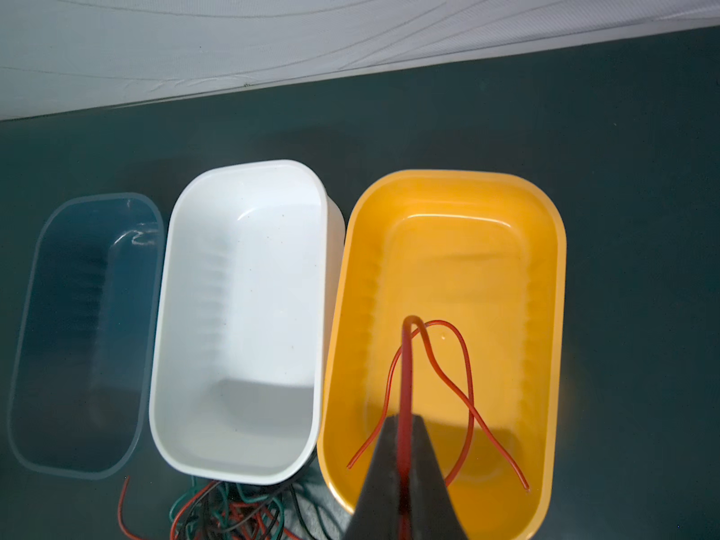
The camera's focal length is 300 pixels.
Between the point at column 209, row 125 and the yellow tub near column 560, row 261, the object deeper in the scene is the point at column 209, row 125.
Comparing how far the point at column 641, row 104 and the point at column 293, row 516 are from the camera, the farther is the point at column 293, row 516.
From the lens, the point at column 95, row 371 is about 40.4 centimeters away.
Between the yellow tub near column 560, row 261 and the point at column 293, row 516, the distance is 32.1 centimeters.
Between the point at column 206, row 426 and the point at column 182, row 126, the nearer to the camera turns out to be the point at column 206, row 426.
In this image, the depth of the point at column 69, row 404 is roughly 38.8 centimeters.
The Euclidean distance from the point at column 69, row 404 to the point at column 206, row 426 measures 18.5 centimeters.
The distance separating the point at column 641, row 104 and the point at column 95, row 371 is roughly 62.8 centimeters.
